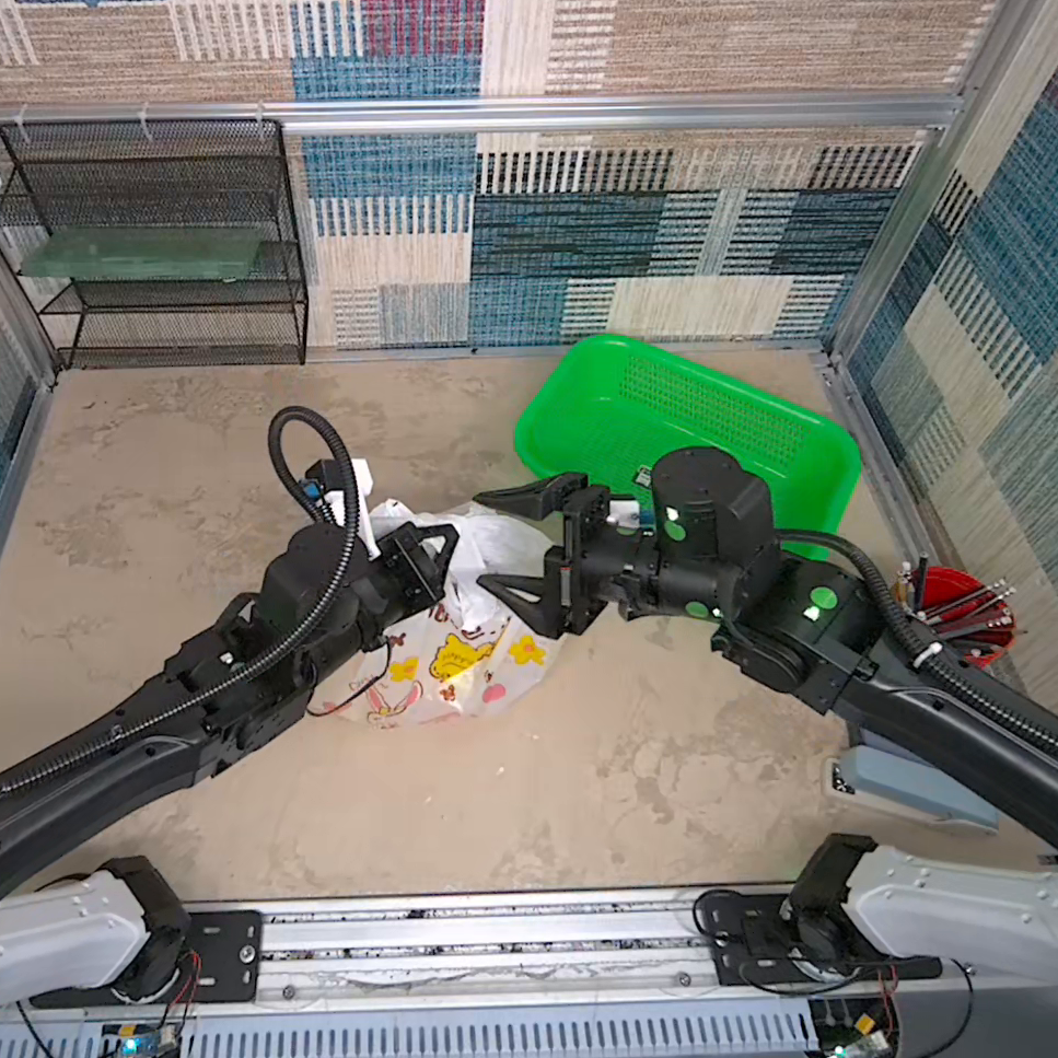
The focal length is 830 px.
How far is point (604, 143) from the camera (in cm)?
101.8
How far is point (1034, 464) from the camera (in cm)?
89.6
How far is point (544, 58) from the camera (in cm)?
93.2
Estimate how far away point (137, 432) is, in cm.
117.2
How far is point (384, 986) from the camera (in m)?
0.738
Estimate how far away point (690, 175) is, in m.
1.061
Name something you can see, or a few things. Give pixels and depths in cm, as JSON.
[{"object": "black wire mesh shelf", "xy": [146, 241], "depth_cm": 109.1}, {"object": "green board on shelf", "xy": [106, 253], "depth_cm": 100.1}]
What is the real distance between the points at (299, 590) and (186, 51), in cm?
65.9
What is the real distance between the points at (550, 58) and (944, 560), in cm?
79.0
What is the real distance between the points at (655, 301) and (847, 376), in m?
0.323
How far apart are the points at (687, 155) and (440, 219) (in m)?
0.321
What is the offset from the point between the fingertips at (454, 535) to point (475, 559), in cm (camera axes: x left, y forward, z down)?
-1.8, -1.0, 2.0
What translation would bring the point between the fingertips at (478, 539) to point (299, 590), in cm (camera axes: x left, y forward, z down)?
12.8, -13.7, 1.6
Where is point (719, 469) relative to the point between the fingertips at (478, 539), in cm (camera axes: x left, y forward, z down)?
-14.2, -15.0, -6.4
